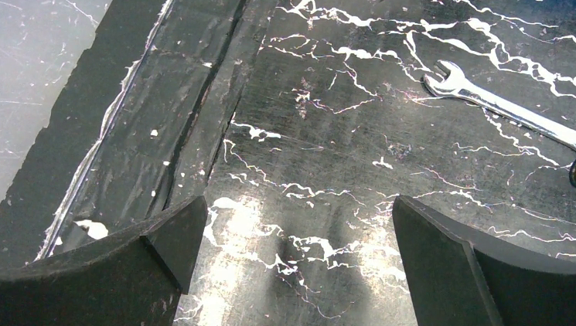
The surface at (300, 173) sits 27.3 centimeters from the camera.
In camera coordinates, the surface at (379, 248) has a depth of 25.4 centimeters.
Along the camera's viewing axis, the surface at (336, 59) is 29.6 centimeters out.
distance from the surface at (383, 110) to the surface at (414, 109) is roughly 2.6 centimeters
The range from the camera to the surface at (434, 168) is 26.6 centimeters.
